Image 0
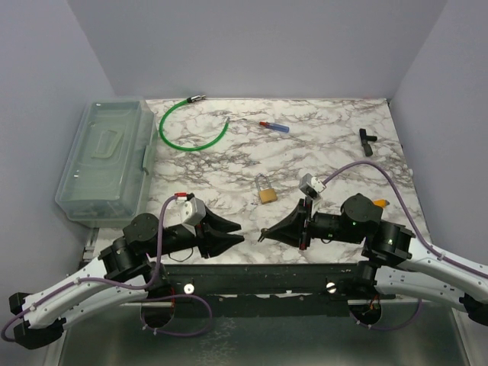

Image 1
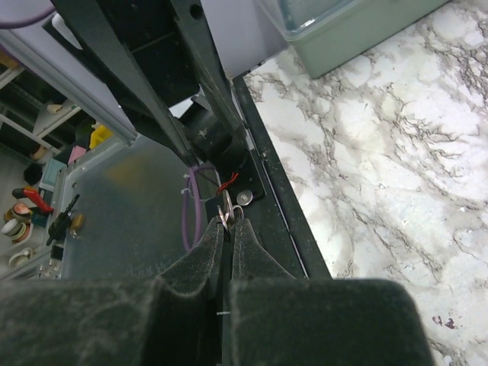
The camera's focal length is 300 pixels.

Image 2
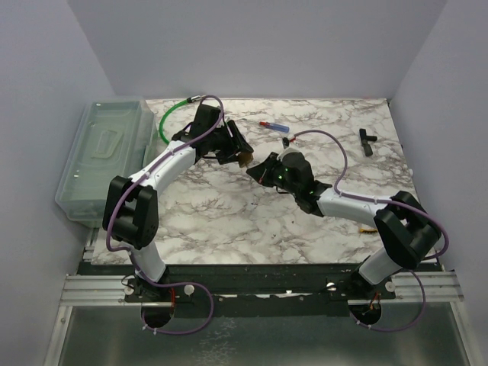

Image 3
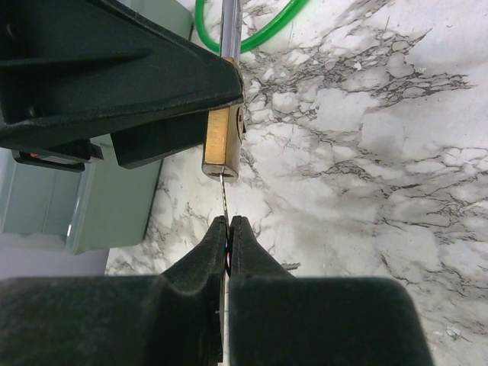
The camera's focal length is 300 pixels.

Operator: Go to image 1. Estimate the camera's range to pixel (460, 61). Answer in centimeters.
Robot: 44.8
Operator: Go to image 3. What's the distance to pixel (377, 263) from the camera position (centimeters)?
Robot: 22.9
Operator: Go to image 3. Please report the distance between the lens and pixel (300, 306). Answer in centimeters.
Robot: 3.1
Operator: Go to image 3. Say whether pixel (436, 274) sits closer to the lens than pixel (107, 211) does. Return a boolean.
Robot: true
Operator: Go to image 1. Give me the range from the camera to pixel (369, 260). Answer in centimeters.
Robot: 37.3
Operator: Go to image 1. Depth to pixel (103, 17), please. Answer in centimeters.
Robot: 16.6
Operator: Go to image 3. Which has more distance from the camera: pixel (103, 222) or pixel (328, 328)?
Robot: pixel (103, 222)
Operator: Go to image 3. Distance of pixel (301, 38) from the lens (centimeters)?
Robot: 31.8
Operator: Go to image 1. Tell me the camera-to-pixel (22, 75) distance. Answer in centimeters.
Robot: 230.8
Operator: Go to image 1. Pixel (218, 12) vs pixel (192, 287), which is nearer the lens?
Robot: pixel (192, 287)
